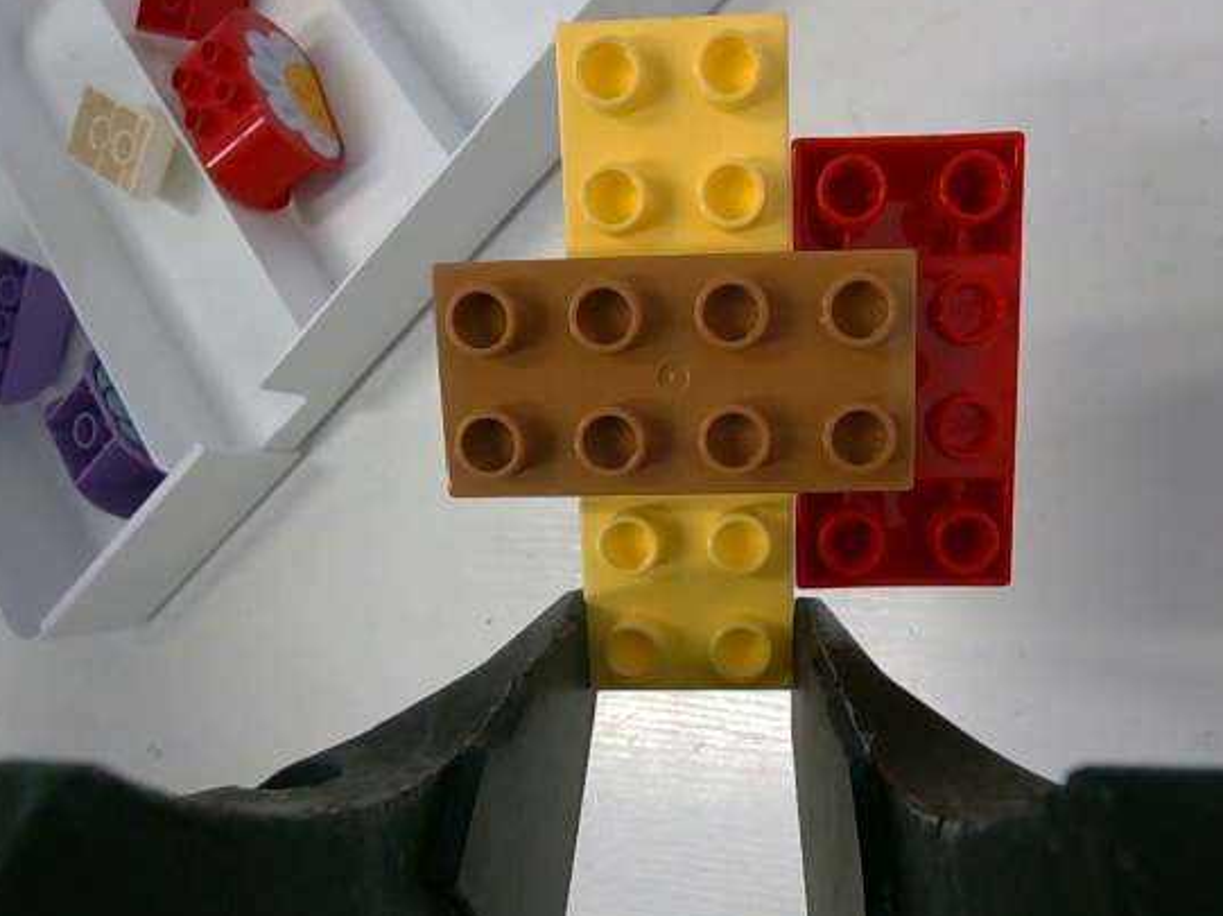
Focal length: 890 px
How much length does the tan lego at 710,372 have? Round it.
6 centimeters.
Test: the tan lego at 710,372 width greater than 6 centimeters? Return a boolean.
False
Which of the tan lego at 710,372 and the red lego at 263,130 is at the greater distance from the camera?
The red lego.
Tell me the distance from the camera to the yellow brick at 690,575. Round it.
13 centimeters.
